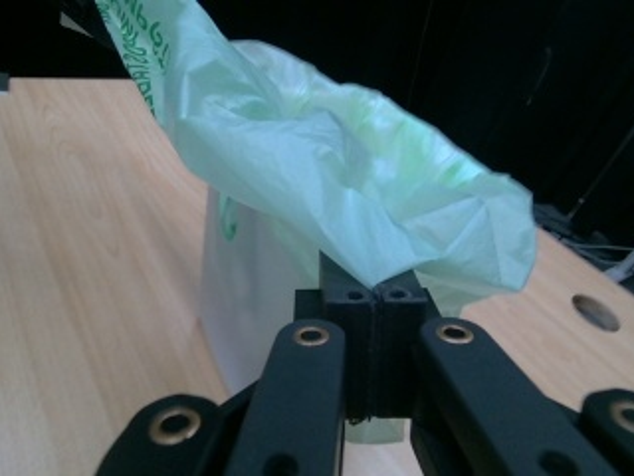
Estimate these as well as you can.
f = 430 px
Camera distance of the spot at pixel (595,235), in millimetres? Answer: Somewhere near 1996 millimetres.
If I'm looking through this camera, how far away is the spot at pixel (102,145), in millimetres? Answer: 429 millimetres or so.
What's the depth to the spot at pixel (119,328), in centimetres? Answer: Maybe 27.7 centimetres.
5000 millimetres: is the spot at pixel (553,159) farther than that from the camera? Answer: No
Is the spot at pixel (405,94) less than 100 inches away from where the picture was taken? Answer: Yes
